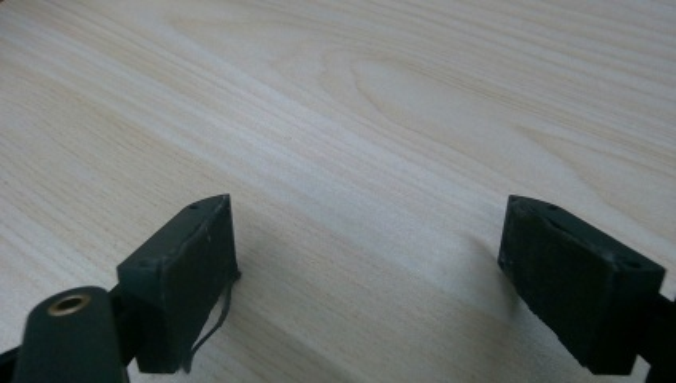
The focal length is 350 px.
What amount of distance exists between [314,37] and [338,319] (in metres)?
0.120

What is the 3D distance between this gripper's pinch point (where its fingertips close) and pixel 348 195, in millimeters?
8

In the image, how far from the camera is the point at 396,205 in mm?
113

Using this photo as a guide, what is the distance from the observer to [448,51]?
0.490ft

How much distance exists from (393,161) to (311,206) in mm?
33

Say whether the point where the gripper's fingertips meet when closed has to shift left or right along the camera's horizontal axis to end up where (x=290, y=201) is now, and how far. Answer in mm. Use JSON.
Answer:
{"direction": "left", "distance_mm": 24}

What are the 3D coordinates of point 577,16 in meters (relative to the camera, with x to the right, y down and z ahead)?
(0.113, -0.082, 0.161)

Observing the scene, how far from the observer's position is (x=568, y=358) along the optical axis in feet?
0.299

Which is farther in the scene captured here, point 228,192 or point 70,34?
point 70,34

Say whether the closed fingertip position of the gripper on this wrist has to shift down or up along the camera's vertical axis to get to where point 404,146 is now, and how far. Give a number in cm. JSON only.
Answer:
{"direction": "up", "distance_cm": 2.3}

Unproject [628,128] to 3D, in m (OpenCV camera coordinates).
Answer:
(0.109, -0.023, 0.129)

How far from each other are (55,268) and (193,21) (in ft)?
0.388

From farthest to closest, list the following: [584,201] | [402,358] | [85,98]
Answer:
[85,98] > [584,201] > [402,358]

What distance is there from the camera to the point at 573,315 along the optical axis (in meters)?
0.067

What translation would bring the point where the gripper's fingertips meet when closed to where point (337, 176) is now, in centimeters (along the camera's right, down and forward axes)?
(-0.9, -1.2, 0.6)

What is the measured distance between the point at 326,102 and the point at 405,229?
0.059 meters

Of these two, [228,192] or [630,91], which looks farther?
[630,91]

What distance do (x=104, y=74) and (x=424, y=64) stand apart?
134mm

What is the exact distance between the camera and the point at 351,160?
0.399ft

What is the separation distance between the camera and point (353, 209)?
0.112m

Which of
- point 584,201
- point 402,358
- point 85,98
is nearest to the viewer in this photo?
point 402,358

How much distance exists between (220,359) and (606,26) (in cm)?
20.6

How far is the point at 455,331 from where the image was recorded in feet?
0.309

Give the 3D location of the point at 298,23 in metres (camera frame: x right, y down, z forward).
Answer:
(-0.018, -0.077, 0.159)

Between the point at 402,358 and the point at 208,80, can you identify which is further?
the point at 208,80

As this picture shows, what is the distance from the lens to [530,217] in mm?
77

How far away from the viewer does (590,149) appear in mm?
124
